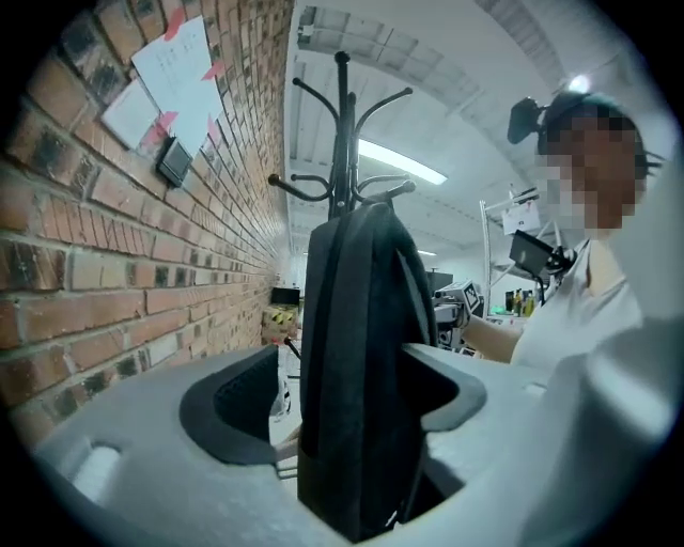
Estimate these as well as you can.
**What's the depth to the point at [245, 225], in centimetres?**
The point at [245, 225] lies at roughly 80.5 cm from the camera.

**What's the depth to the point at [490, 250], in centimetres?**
The point at [490, 250] lies at roughly 106.1 cm from the camera.

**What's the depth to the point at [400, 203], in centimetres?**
The point at [400, 203] lies at roughly 306.2 cm from the camera.

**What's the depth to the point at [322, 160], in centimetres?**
The point at [322, 160] lies at roughly 209.0 cm from the camera.

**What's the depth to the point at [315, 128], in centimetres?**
The point at [315, 128] lies at roughly 150.1 cm from the camera.

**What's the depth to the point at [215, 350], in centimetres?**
The point at [215, 350] lies at roughly 54.2 cm from the camera.

